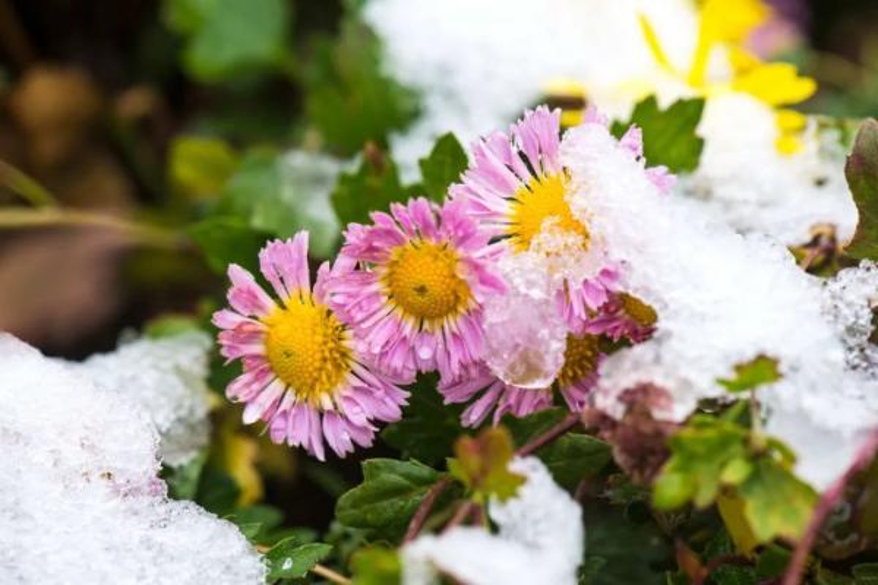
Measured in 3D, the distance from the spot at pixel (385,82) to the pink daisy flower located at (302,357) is 128 mm.
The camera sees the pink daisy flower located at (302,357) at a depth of 285 mm.
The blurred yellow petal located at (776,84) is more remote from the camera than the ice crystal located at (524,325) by 82 mm.
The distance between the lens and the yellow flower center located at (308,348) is 286 mm.
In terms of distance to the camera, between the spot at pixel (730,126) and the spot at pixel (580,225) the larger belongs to the spot at pixel (730,126).
